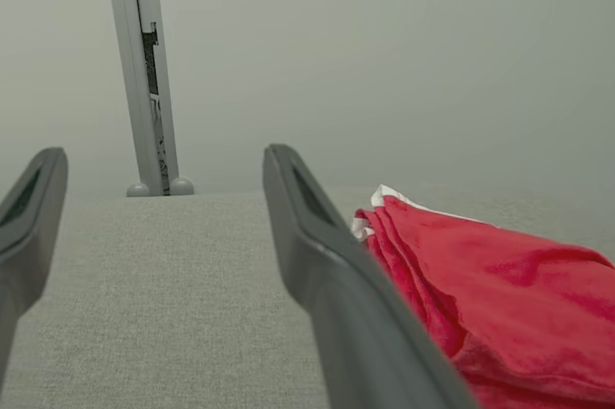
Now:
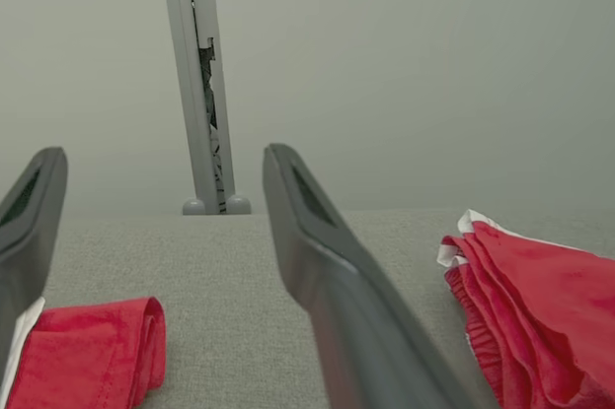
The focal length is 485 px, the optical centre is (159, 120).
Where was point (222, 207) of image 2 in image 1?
[166, 190]
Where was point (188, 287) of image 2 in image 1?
[118, 265]
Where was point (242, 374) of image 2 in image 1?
[163, 345]
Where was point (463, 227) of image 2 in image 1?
[375, 201]
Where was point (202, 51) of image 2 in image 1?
[146, 36]
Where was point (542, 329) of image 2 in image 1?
[435, 292]
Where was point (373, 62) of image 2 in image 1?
[310, 49]
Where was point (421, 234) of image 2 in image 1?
[343, 210]
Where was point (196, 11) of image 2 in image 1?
out of view
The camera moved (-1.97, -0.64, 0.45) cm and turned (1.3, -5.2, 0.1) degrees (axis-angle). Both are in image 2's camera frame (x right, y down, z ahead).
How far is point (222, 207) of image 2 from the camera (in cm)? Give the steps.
In image 1: (166, 190)
Lens distortion: small
With the camera's turn undone = (166, 190) rotated by (-1.3, 5.2, -0.1) degrees = (210, 202)
Disparity in x = 210 − 222 = -12 px
Pixels from centre = 210 − 159 = 51 px
Depth = (focal length × move right − pixels from centre × move ahead) / disparity = (485 × (-1.97) − 51 × 0.45) / (-12) = (-955.45 − 22.95) / (-12) = -978.4 / (-12) = 81.5 cm
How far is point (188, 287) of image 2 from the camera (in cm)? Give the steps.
In image 1: (118, 265)
Lens distortion: small
With the camera's turn undone = (118, 265) rotated by (-1.3, 5.2, -0.1) degrees = (162, 277)
Disparity in x = 162 − 188 = -26 px
Pixels from centre = 162 − 159 = 3 px
Depth = (focal length × move right − pixels from centre × move ahead) / disparity = (485 × (-1.97) − 3 × 0.45) / (-26) = (-955.45 − 1.35) / (-26) = -956.8 / (-26) = 36.8 cm
